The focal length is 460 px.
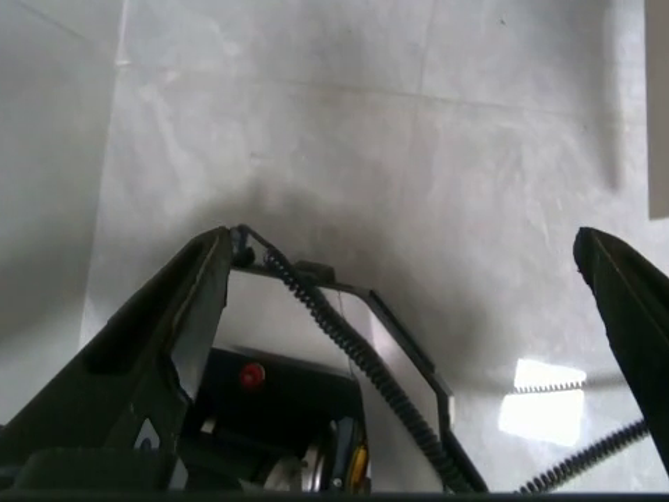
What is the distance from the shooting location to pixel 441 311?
0.737 m

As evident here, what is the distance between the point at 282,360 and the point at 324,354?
0.052m

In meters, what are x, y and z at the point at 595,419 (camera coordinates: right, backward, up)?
(0.409, -0.683, -0.264)

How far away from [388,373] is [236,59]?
61.3 cm

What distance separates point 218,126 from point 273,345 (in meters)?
0.466

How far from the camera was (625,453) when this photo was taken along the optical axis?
668mm

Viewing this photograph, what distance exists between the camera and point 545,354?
696mm

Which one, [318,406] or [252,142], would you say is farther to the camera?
[252,142]

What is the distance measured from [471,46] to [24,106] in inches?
27.45

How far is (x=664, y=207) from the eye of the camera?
1.641 ft

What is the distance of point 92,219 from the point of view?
2.945 feet

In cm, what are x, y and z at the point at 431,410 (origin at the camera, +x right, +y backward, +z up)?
(10.8, -50.2, -17.8)

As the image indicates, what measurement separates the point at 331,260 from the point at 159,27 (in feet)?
1.732

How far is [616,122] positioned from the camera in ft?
2.162

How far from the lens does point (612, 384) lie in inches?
26.46

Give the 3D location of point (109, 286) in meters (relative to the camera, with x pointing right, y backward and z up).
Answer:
(-0.426, -0.906, -0.068)

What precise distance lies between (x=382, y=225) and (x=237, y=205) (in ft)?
0.860

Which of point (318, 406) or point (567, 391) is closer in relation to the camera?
point (318, 406)

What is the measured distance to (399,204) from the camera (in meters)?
0.748

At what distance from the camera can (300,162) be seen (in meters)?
0.792
